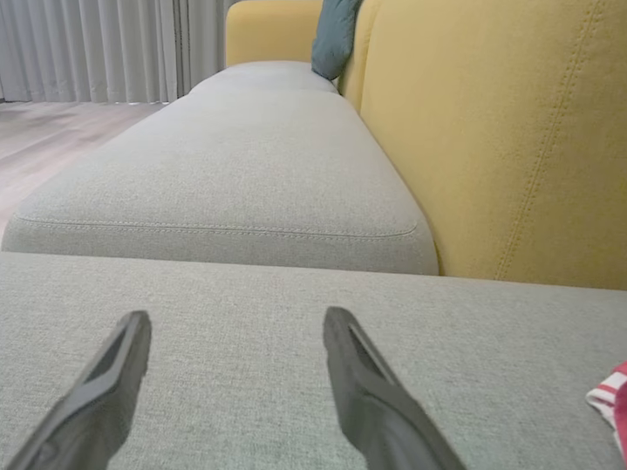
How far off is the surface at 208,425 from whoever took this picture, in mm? The depth is 171 millimeters.
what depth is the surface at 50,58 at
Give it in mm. Somewhere near 3341 millimeters.
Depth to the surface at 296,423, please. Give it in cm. I'd estimate 17.9 centimeters.
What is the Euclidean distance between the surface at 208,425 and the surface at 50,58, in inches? roughly 161.3 inches
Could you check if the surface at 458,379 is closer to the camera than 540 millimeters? yep
